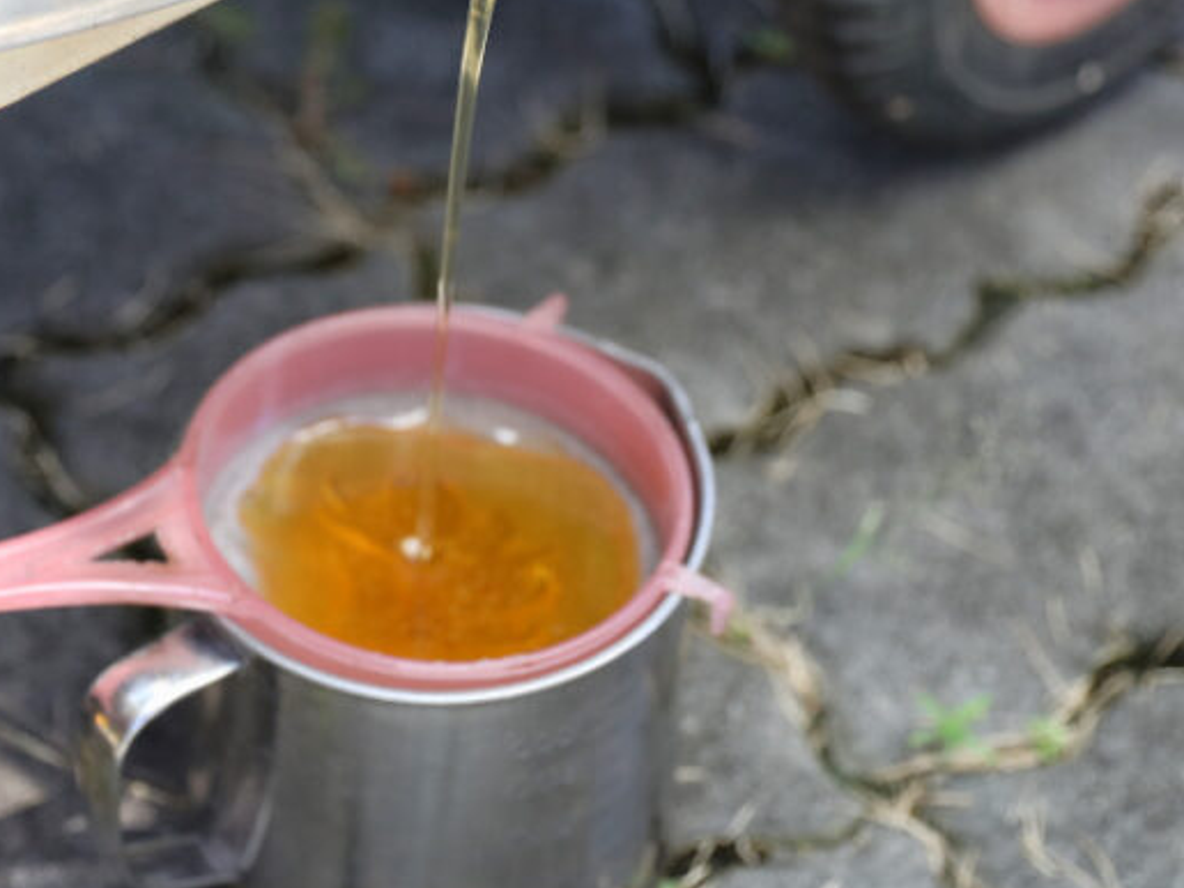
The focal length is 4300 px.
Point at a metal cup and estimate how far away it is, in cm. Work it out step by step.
Position in the image: (403, 787)
Endpoints: (100, 822), (667, 760)
Size in pixels = √((667 - 100)² + (822 - 760)²) = 570 px
True size ≈ 12.7 cm
Depth = focal length · true size / size in pixels = 4300 · 12.7 / 570 = 95.8 cm
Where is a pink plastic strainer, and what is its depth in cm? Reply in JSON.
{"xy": [242, 433], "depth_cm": 99.2}
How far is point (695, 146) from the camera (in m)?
1.198
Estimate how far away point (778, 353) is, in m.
1.138
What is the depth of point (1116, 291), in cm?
116.3
